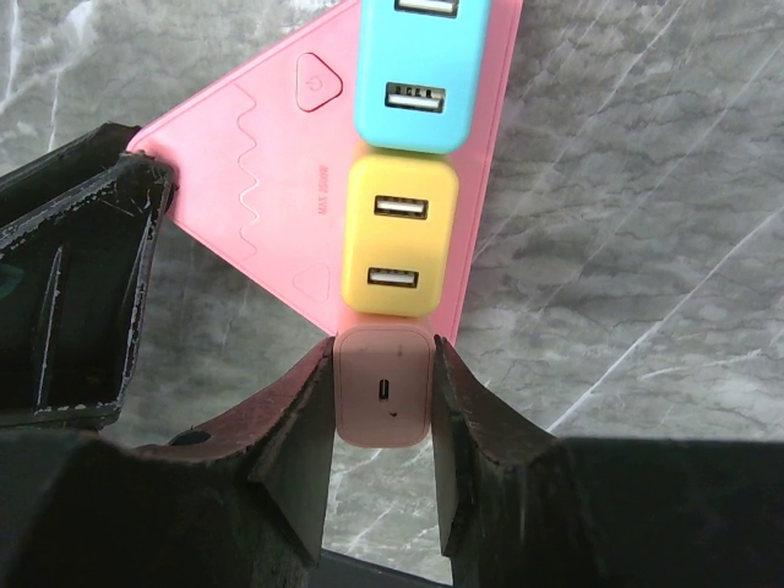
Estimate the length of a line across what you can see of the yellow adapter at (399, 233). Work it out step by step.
Actual size ≈ 2.6 cm
Edge pixels: (345, 227), (450, 239)
Size in the image = √((450 − 345)² + (239 − 227)²) = 106 px
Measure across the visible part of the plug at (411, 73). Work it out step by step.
Actual size ≈ 2.5 cm
Edge pixels: (358, 69), (479, 78)
Size in the image = √((479 − 358)² + (78 − 69)²) = 121 px
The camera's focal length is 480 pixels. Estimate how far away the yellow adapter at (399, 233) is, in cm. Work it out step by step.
Depth = focal length × actual size / size in the image = 480 × 2.6 / 106 = 11.8 cm
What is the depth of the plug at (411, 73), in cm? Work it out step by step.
Depth = focal length × actual size / size in the image = 480 × 2.5 / 121 = 9.9 cm
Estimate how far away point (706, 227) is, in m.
0.175
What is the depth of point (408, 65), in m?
0.097
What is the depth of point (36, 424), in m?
0.139
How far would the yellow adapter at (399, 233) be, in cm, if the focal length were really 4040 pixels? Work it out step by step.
Depth = focal length × actual size / size in the image = 4040 × 2.6 / 106 = 99.1 cm
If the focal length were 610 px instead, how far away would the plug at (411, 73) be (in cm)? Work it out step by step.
Depth = focal length × actual size / size in the image = 610 × 2.5 / 121 = 12.6 cm
